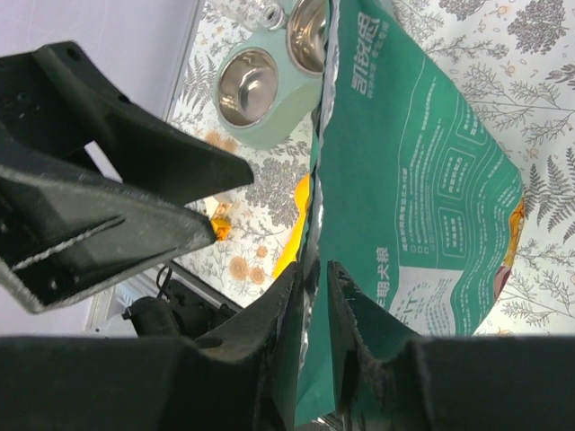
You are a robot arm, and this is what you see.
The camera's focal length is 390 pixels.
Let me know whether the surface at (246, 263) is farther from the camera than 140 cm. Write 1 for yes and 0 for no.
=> 0
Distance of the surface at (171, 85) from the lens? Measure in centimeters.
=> The camera is 76.8 cm from the surface at (171, 85).
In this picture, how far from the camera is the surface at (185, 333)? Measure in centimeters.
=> About 61.8 cm.
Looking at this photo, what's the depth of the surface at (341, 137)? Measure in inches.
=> The depth is 6.8 in.
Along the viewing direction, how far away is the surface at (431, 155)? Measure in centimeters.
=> Close to 23.0 cm.
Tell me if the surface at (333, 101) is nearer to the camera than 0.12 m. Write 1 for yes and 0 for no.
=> 0
